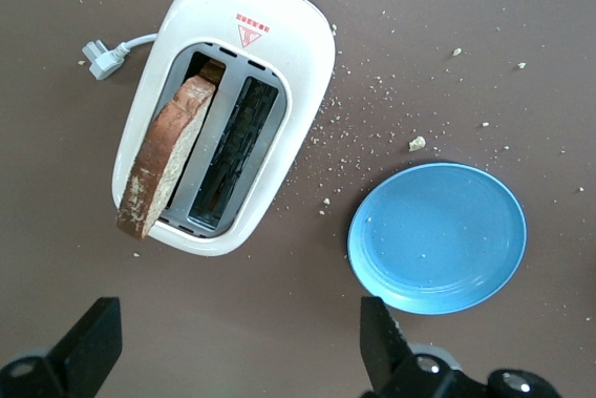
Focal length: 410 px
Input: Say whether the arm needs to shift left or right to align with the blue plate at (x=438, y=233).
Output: I'd say right.
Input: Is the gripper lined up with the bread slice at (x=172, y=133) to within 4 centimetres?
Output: no
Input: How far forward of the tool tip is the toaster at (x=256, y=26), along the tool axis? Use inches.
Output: 4.8 inches forward.
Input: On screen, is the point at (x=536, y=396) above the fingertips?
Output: No.
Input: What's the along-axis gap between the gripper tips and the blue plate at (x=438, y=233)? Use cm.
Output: 31.2 centimetres more.
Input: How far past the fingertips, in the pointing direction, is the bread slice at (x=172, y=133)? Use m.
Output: It's 0.080 metres.
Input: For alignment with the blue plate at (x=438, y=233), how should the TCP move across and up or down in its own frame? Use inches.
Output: The gripper should go 8.3 inches right and 2.5 inches down.
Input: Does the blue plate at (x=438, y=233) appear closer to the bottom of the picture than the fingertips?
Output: No.
